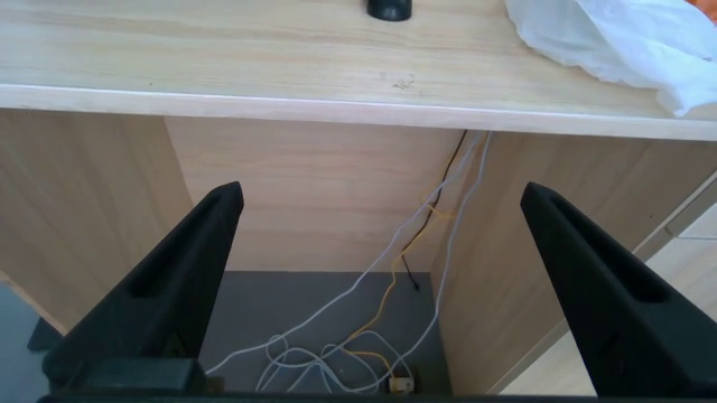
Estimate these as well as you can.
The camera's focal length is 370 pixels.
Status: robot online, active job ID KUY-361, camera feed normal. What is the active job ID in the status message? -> The active job ID is KUY-361.
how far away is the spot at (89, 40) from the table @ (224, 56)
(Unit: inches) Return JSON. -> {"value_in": 4.5}
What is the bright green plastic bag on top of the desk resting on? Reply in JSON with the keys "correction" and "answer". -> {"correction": "The bag is white, not bright green.", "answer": "It is resting on the light wooden desktop."}
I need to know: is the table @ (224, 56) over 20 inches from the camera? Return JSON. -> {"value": false}
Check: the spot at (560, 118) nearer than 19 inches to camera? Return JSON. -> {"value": true}
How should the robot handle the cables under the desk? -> Grip them gently and move them slowly, so they don't snag or pull on whatever they are connected to.
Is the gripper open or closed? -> It is open.
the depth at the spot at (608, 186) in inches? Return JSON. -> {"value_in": 20.0}
